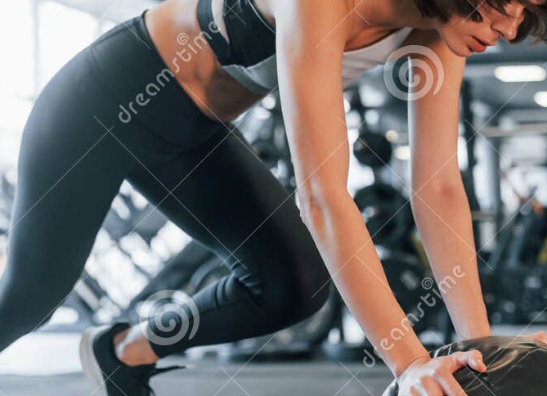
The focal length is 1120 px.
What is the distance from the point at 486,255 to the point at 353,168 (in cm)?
131

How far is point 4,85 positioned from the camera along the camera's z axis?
1117 centimetres

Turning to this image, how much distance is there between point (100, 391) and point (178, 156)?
610 mm

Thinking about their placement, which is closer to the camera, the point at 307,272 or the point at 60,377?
the point at 307,272

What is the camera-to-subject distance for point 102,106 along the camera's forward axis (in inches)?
75.3

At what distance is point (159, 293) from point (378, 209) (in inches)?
55.5

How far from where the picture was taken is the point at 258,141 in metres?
6.10

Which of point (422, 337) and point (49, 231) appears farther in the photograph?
point (422, 337)

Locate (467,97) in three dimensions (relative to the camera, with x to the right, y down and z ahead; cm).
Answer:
(125, -65, 721)

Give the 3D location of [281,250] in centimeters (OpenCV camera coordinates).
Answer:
(1, 9, 201)

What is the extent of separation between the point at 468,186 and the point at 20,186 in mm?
5244

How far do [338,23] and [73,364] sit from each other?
5.01 metres

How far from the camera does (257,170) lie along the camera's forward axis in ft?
6.71

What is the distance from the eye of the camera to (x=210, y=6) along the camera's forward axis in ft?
5.71

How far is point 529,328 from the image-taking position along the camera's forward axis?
901 centimetres

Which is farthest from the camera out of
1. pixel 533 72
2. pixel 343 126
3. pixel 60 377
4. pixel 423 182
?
pixel 533 72

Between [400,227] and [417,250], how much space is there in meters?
1.18

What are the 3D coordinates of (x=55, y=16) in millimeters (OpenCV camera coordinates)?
(-2295, -1904, 11843)

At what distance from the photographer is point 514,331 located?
895 centimetres

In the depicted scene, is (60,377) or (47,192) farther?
(60,377)

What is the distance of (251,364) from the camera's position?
19.4 ft

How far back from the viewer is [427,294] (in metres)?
5.59

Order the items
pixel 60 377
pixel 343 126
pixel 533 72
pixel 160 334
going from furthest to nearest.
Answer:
pixel 533 72
pixel 60 377
pixel 160 334
pixel 343 126
